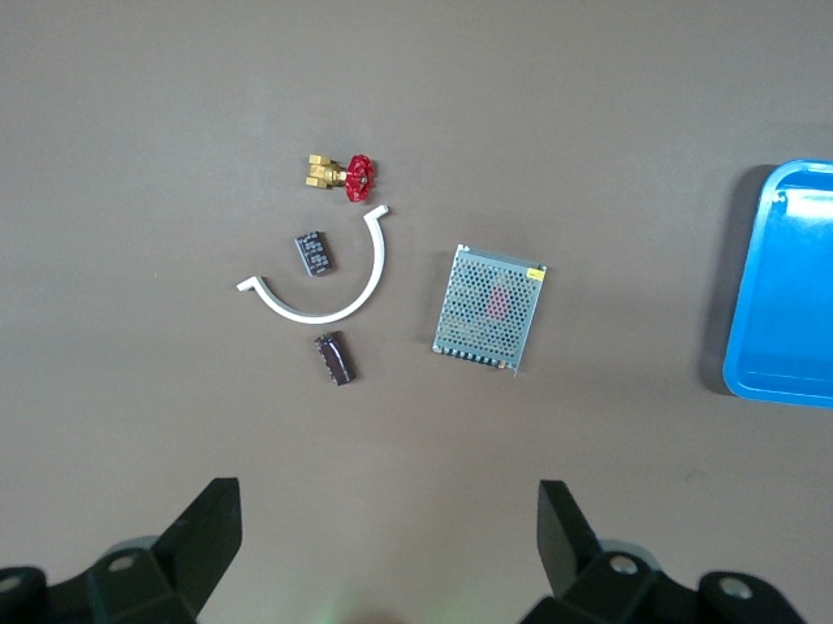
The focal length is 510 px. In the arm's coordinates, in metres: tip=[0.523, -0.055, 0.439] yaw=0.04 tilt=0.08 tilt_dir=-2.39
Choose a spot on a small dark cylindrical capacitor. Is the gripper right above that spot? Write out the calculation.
Small dark cylindrical capacitor: pixel (331, 343)
Going straight down, the gripper lands at: (435, 316)
Gap right in the image ≈ -0.123 m
Gap up in the image ≈ -0.028 m
Image right, in the arm's axes = (cos(yaw), sin(yaw)) = (cos(0.04), sin(0.04)) = (0.999, 0.040)
Image up, in the arm's axes = (-sin(yaw), cos(yaw)) = (-0.040, 0.999)
Move = gap right × image right + gap up × image up = -0.123 × (0.999, 0.040) + (-0.028) × (-0.040, 0.999) = (-0.122, -0.033) m
Target = tip + move = (0.523, -0.055) + (-0.122, -0.033) = (0.401, -0.088) m
Length of the move = √((-0.122)² + (-0.033)²) = 0.126 m
Lined up (within 0.02 m)? 0.126 ≥ 0.02, so no
